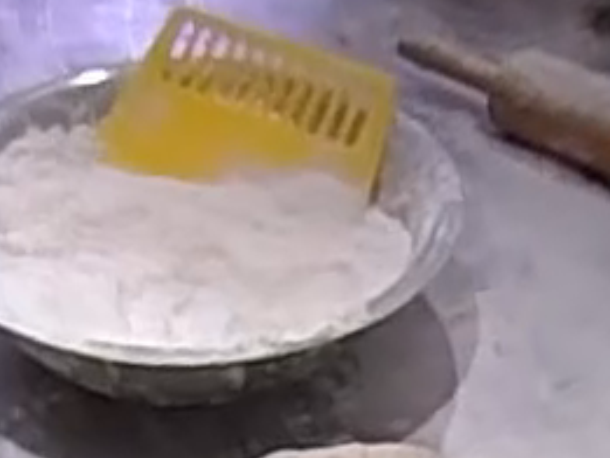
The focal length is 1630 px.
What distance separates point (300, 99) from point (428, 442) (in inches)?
9.49

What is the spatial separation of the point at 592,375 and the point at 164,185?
0.856 feet

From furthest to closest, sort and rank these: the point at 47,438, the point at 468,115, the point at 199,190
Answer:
the point at 468,115
the point at 199,190
the point at 47,438

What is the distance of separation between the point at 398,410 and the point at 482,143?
0.877 ft

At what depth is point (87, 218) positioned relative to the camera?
2.986ft

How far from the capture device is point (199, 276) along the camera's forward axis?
90.0cm

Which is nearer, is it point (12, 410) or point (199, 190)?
point (12, 410)

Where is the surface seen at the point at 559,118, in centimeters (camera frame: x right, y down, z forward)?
(15.5, -6.8, 103.5)

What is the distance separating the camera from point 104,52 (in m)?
1.202

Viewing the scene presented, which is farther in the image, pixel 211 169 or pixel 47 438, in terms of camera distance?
pixel 211 169

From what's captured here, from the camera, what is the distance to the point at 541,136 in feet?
3.460

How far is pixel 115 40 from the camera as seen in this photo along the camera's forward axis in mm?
1213

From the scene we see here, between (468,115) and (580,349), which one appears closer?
(580,349)

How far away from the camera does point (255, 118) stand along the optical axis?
990 millimetres

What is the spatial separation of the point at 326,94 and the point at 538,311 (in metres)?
0.175

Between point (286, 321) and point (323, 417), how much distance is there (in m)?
0.055

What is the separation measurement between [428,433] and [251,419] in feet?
0.308

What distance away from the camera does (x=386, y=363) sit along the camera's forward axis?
0.898m

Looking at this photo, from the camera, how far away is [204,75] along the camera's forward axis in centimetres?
99.1

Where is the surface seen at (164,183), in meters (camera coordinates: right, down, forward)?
(-0.081, -0.027, 0.947)

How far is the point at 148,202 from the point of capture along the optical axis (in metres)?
0.932

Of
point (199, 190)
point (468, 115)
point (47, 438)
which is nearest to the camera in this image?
point (47, 438)

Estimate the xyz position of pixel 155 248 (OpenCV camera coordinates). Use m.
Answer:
(-0.083, 0.011, 0.905)
